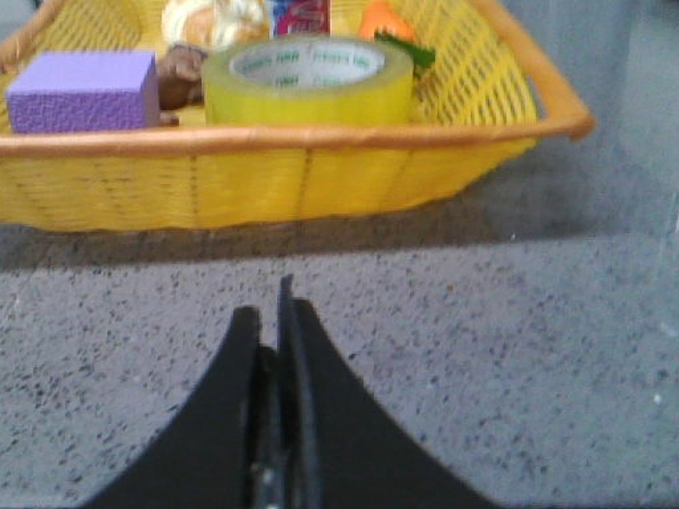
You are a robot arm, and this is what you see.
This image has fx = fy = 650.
**Looking across the image horizontally, which side of the gripper fingers is the yellow basket @ (174, 176) on?
[A] left [B] right**
[A] left

**Quick check: is the gripper on the right side of the purple sponge block @ (68, 90)?
[A] Yes [B] No**
[A] Yes

**Is 0.3 metres forward too short, in the sense that the gripper's fingertips would stop short of the purple sponge block @ (68, 90)?
[A] No [B] Yes**
[A] No

**can you tell me if the yellow basket @ (174, 176) is down or up from the purple sponge block @ (68, 90) in the picture?
[A] down [B] up**
[A] down

